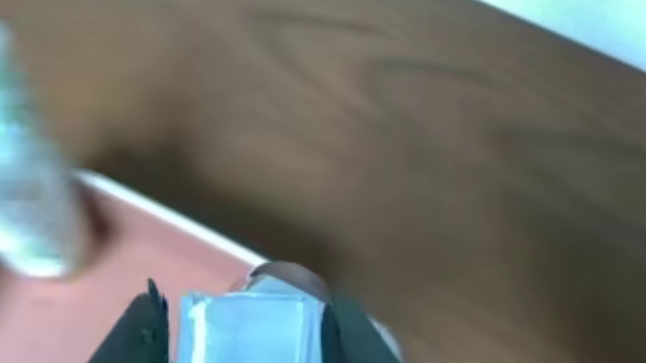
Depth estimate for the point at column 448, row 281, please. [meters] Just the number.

0.435

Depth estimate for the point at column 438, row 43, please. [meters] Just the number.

0.502

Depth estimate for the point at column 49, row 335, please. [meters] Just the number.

0.394

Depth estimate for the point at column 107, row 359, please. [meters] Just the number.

0.073

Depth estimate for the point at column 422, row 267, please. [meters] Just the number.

0.436

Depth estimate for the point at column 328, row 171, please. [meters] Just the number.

0.454

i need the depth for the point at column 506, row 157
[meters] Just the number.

0.472

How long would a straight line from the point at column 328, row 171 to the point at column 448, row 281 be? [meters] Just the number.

0.105

